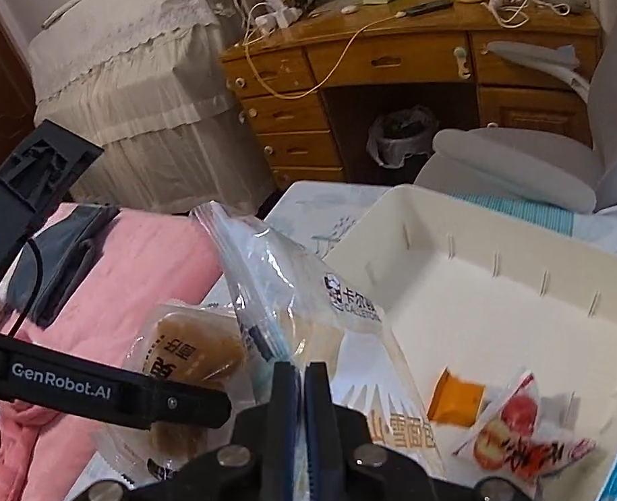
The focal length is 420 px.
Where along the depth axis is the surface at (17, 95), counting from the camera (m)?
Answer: It's roughly 2.603 m from the lens.
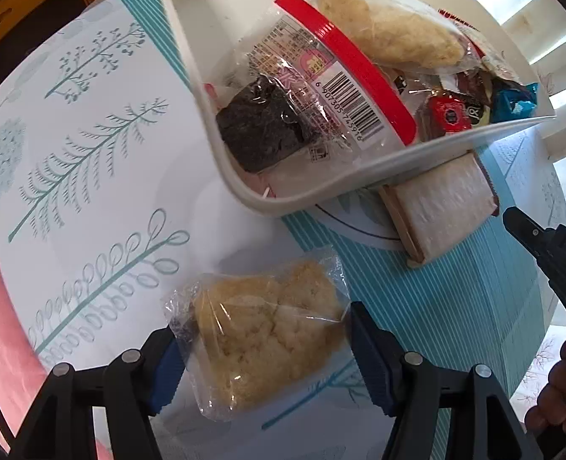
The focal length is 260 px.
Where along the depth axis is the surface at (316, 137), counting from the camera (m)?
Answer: It's roughly 0.114 m from the lens.
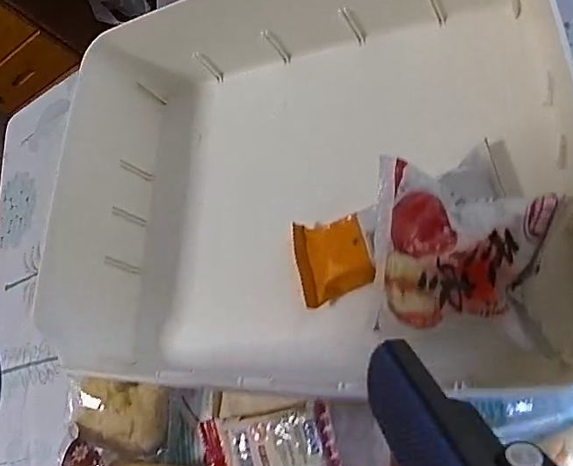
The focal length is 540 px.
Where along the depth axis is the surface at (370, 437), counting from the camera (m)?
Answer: It's roughly 0.277 m from the lens.
